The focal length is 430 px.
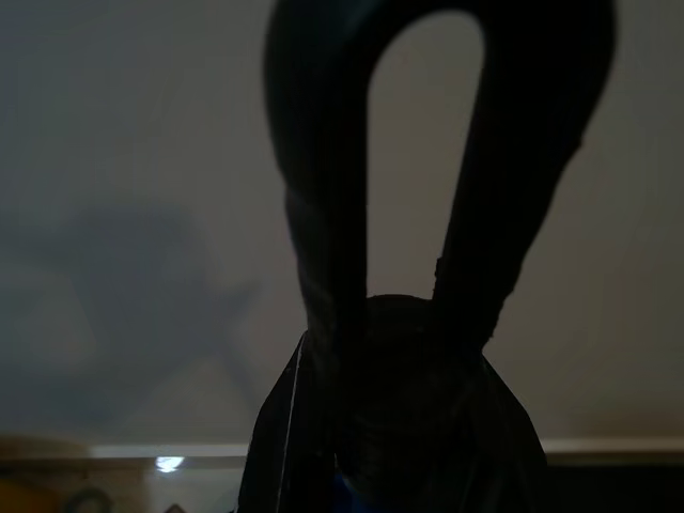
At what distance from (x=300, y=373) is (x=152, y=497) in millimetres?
733

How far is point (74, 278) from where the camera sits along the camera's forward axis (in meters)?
0.247

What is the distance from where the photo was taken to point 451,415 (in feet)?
0.233

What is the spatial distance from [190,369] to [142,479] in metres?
0.452

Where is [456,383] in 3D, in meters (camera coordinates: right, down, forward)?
(0.020, 0.023, 0.074)

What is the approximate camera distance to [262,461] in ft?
0.224

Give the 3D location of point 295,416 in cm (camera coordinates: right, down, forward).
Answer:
(-0.8, 2.8, 7.3)

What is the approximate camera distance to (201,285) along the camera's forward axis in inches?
9.96

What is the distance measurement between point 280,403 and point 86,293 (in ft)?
0.763

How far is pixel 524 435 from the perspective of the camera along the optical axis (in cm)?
6.9

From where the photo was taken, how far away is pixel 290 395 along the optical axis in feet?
0.252

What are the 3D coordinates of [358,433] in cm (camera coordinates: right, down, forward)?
(0.3, 3.2, 7.5)

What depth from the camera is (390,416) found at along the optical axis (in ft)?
0.240

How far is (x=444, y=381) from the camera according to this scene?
0.075 meters

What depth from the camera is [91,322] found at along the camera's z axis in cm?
29.0
